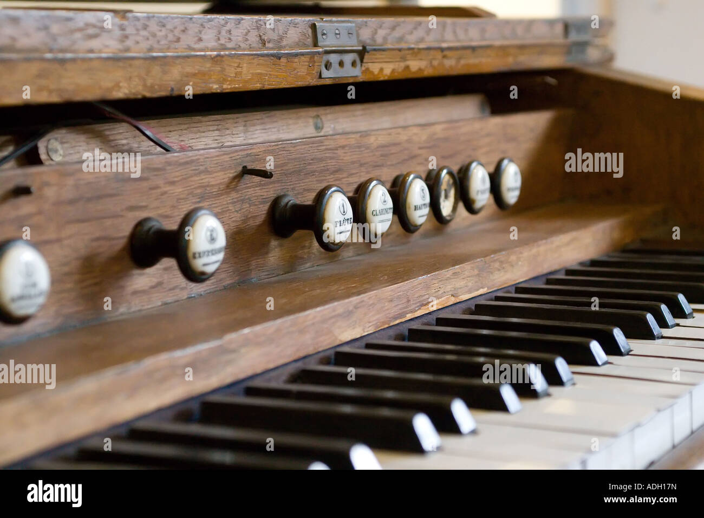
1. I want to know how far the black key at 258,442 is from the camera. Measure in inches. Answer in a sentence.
Seen from the camera, the black key at 258,442 lies at a depth of 16.2 inches.
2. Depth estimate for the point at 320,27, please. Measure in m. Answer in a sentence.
The range from the camera to the point at 320,27 is 0.559 meters.
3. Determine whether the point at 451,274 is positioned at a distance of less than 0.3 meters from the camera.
No.
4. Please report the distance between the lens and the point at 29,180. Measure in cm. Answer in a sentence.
The distance from the camera to the point at 29,180 is 44.3 centimeters.
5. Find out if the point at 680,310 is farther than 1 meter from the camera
No.
